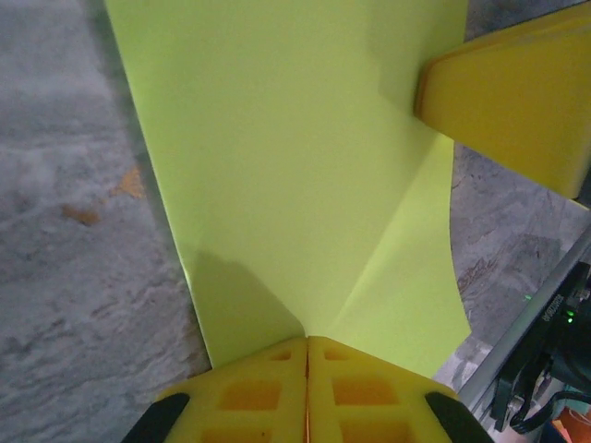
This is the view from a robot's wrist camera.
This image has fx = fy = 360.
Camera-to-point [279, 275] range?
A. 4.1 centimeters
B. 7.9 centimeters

B

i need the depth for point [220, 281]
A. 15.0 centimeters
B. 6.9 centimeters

B

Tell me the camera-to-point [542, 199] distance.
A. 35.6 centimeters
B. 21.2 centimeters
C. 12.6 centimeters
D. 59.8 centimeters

B

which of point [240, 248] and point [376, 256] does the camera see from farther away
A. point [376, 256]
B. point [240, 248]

A

